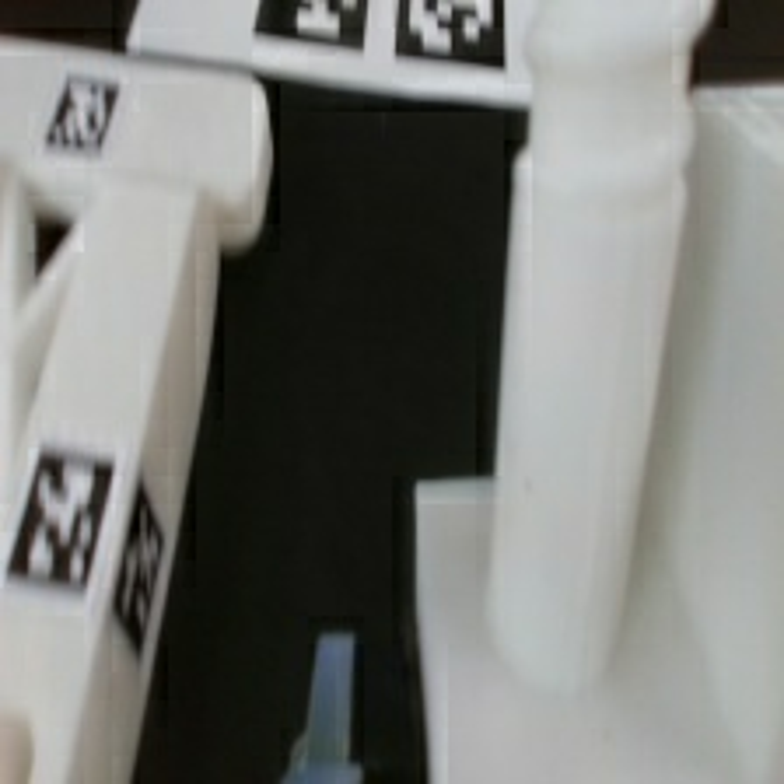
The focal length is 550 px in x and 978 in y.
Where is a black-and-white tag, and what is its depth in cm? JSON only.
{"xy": [54, 544], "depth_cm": 13.1}
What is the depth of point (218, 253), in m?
0.186
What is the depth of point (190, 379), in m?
0.167
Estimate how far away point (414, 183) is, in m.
0.215
